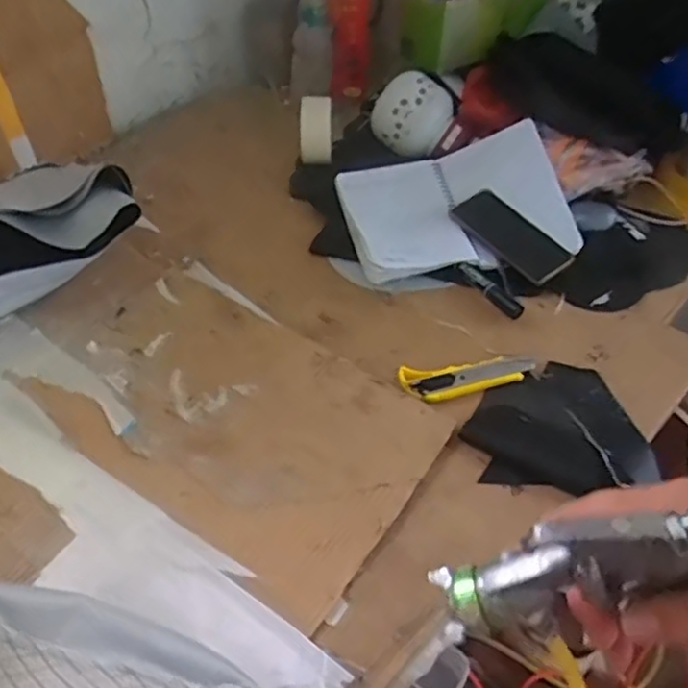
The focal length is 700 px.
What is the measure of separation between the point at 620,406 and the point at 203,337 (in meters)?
0.467

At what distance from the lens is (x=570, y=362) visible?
78.5 cm

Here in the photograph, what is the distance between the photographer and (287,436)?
28.08 inches

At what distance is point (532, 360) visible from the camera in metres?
0.776

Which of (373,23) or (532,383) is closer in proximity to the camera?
(532,383)

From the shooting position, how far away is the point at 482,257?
34.17 inches

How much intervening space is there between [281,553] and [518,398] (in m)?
0.299

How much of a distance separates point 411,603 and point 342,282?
1.297ft

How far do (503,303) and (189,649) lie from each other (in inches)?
19.77

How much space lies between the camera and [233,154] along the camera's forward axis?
1.034 meters

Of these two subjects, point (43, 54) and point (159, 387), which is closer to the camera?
point (159, 387)

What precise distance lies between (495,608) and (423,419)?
1.372 feet

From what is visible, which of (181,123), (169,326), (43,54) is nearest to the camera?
(169,326)

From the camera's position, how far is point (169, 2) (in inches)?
41.22

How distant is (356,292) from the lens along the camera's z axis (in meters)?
0.850

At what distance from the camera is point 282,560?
2.086 ft

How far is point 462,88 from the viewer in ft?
3.380

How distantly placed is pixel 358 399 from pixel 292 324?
0.152 metres

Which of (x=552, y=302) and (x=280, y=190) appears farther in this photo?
(x=280, y=190)

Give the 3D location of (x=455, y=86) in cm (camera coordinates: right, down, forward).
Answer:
(16.6, -38.0, 103.4)

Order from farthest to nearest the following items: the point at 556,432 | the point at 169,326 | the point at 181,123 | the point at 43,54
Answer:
the point at 181,123
the point at 43,54
the point at 169,326
the point at 556,432

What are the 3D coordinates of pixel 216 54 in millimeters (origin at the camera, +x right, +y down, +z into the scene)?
(-208, -473, 1143)

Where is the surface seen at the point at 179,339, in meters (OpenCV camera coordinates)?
(-0.190, -0.005, 0.802)
